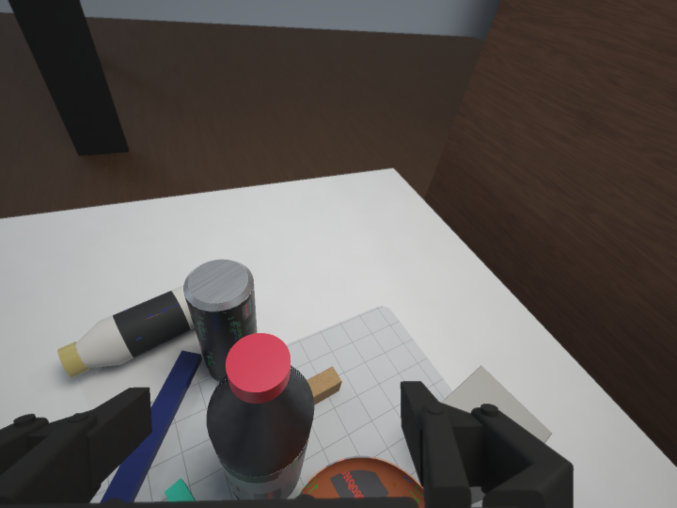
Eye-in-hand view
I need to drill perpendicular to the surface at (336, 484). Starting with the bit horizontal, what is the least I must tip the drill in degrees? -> 48
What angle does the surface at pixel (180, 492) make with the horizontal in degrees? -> 0
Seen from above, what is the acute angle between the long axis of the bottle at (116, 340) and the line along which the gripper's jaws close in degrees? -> 39
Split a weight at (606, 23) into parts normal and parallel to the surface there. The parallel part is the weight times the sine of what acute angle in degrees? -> 90
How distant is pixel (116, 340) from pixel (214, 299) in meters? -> 0.139
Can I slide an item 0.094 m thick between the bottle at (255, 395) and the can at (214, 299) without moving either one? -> no
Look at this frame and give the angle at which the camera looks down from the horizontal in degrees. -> 45
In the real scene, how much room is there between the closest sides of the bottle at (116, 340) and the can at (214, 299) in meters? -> 0.023
